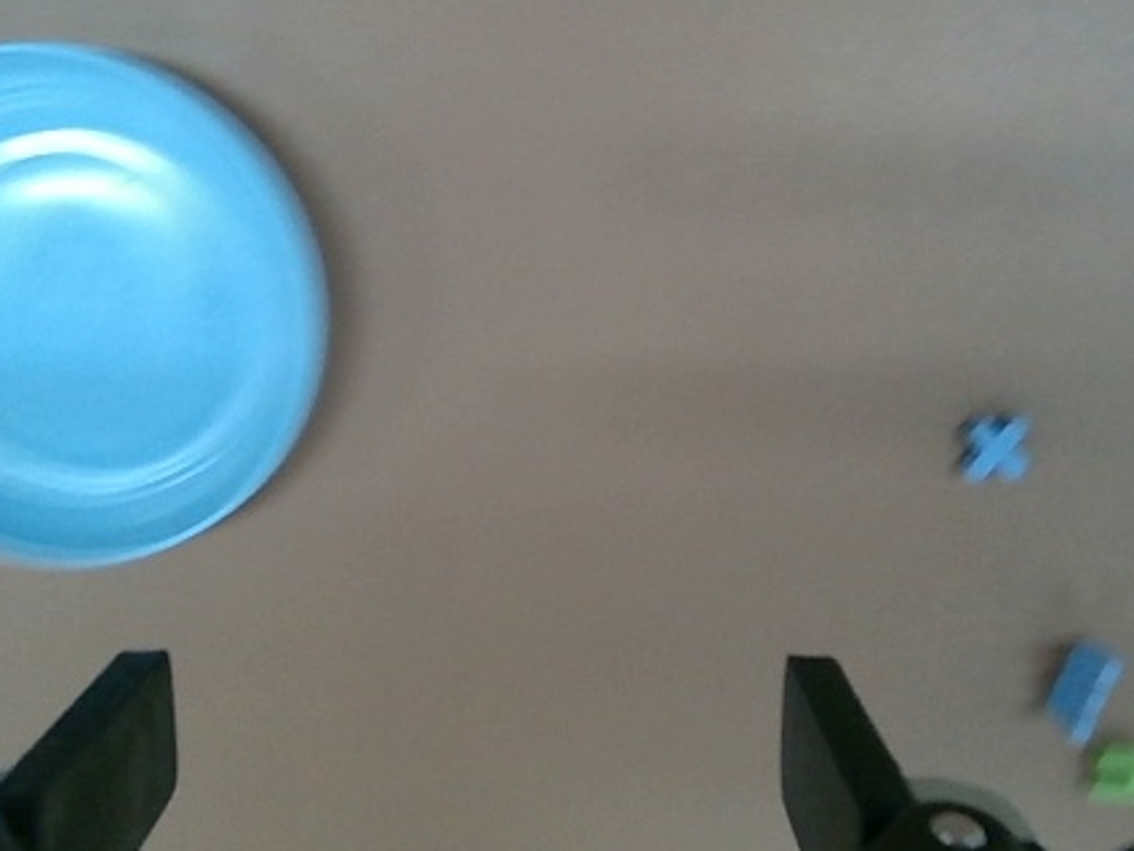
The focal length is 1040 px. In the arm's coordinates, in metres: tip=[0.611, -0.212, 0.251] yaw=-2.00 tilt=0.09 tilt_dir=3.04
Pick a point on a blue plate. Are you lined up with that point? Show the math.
Blue plate: at (49, 284)
Going straight down, the gripper lands at: (498, 371)
Gap right in the picture ~ -0.171 m
Gap up in the picture ~ 0.039 m
Picture right, in the arm's axes = (cos(yaw), sin(yaw)) = (cos(-2.00), sin(-2.00)) = (-0.416, -0.909)
Picture up, in the arm's axes = (-sin(yaw), cos(yaw)) = (0.909, -0.416)
Move = gap right * picture right + gap up * picture up = -0.171 * (-0.416, -0.909) + 0.039 * (0.909, -0.416) = (0.107, 0.139) m
Goal = tip + move = (0.611, -0.212) + (0.107, 0.139) = (0.718, -0.073) m
Distance to move = sqrt(0.107**2 + 0.139**2) = 0.175 m
Lined up (within 0.02 m)? 0.175 >= 0.02, so no
